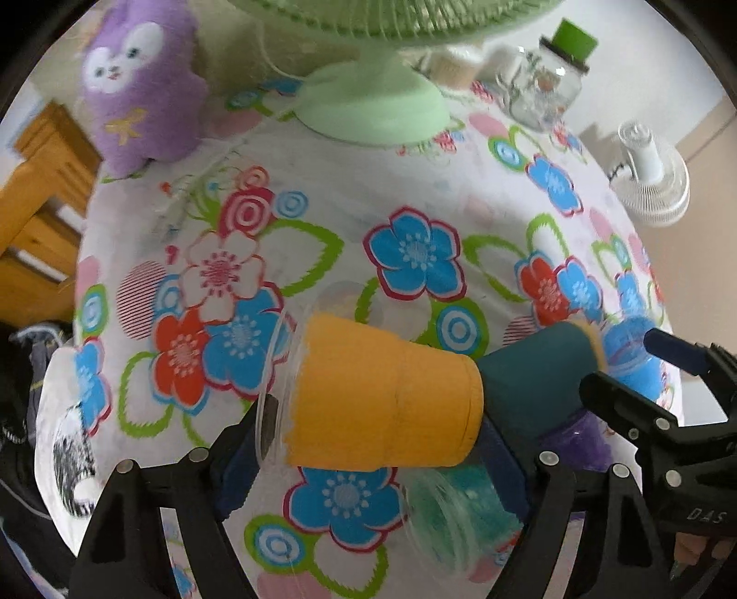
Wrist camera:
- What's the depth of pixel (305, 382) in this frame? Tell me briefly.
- Close to 0.084 m.
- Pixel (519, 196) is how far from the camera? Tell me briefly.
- 0.238 m.
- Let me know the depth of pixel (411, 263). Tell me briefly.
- The camera is 0.203 m from pixel (411, 263).
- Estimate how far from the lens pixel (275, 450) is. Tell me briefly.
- Roughly 0.084 m from the viewpoint.
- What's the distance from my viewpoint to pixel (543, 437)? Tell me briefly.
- It's about 0.145 m away.
